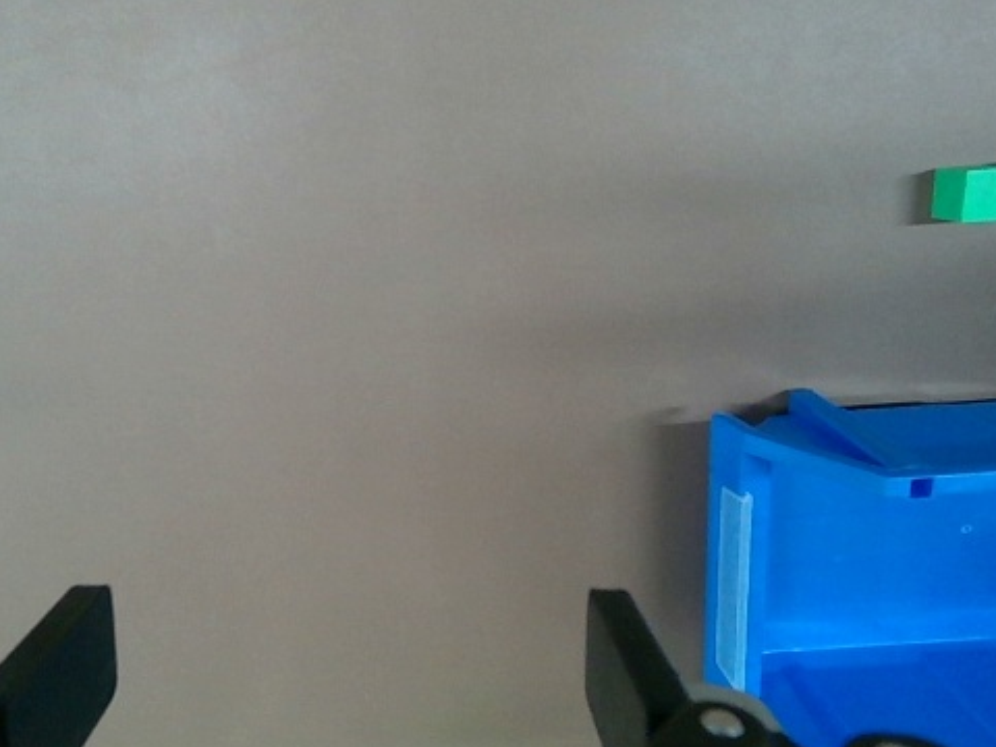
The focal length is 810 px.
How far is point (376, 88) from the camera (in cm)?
54.6
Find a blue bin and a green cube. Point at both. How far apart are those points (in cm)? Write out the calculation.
Blue bin: pixel (882, 598), depth ≈ 62.9 cm
Green cube: pixel (980, 194), depth ≈ 52.8 cm
Difference in the image plane ≈ 30.1 cm
Depth difference = 62.9 - 52.8 = 10.1 cm
Distance = √(difference in the image plane² + depth difference²) = √(30.1² + 10.1²) = 31.7 cm
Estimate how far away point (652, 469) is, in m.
0.608
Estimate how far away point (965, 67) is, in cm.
53.4
